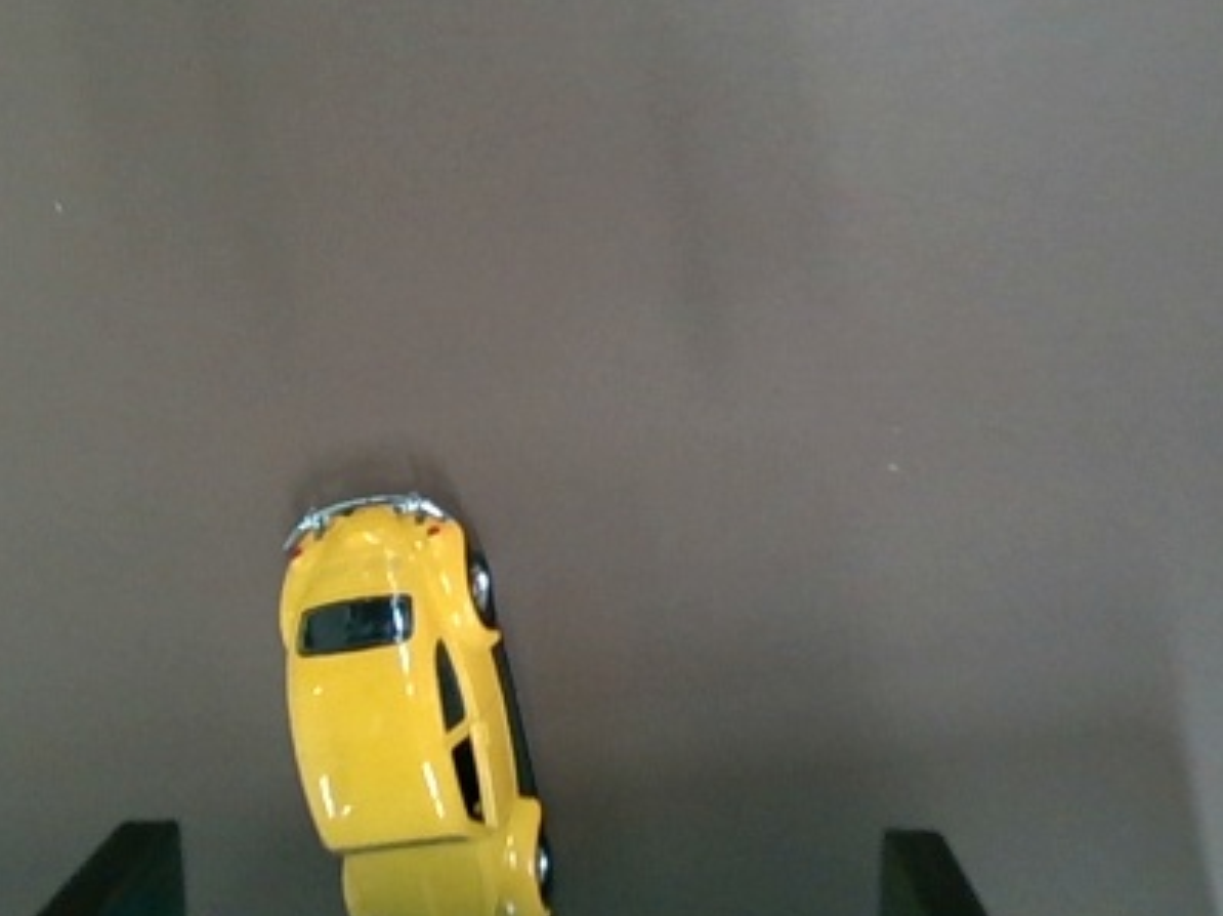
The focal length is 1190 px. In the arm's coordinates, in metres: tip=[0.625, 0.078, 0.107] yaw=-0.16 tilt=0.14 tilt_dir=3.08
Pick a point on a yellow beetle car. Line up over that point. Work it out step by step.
Yellow beetle car: pixel (407, 726)
Going straight down, the gripper lands at: (637, 617)
Gap right in the image ≈ -0.044 m
Gap up in the image ≈ -0.013 m
Image right, in the arm's axes = (cos(yaw), sin(yaw)) = (cos(-0.16), sin(-0.16)) = (0.987, -0.159)
Image up, in the arm's axes = (-sin(yaw), cos(yaw)) = (0.159, 0.987)
Move = gap right * image right + gap up * image up = -0.044 * (0.987, -0.159) + (-0.013) * (0.159, 0.987) = (-0.045, -0.006) m
Goal = tip + move = (0.625, 0.078) + (-0.045, -0.006) = (0.580, 0.072) m
Distance to move = sqrt((-0.045)^2 + (-0.006)^2) = 0.045 m
Lined up before the move (within 0.02 m)? 0.045 >= 0.02, so no
